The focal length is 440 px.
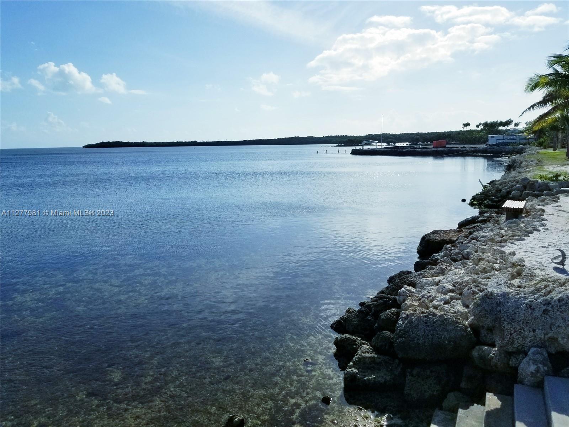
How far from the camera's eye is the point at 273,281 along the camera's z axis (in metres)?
12.3

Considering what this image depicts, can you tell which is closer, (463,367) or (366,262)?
(463,367)

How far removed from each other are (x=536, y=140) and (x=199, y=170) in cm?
5208

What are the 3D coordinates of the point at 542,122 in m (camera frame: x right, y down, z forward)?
(14.87, -5.25, 25.45)

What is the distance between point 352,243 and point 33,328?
1048cm

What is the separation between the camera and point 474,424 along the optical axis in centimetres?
539

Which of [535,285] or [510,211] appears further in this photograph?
[510,211]

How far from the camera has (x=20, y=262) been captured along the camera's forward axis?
1475 centimetres

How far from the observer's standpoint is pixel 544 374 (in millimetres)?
5555

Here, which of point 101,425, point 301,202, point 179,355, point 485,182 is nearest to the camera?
point 101,425

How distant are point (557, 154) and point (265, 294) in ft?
135

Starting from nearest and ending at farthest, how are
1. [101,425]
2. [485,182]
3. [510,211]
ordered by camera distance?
[101,425] < [510,211] < [485,182]

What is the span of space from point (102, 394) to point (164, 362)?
4.03ft

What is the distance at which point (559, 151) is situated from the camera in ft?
161

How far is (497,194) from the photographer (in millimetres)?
23719

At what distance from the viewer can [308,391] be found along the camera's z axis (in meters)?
7.20

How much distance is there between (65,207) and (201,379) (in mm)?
24128

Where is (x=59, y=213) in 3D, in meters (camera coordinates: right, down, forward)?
(-13.04, -0.01, 25.61)

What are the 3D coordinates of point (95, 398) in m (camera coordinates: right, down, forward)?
(-3.06, 2.98, 7.12)

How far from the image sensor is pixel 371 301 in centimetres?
942

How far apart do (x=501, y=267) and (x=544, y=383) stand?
139 inches

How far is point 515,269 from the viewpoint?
788 cm

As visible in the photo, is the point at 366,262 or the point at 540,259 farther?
the point at 366,262
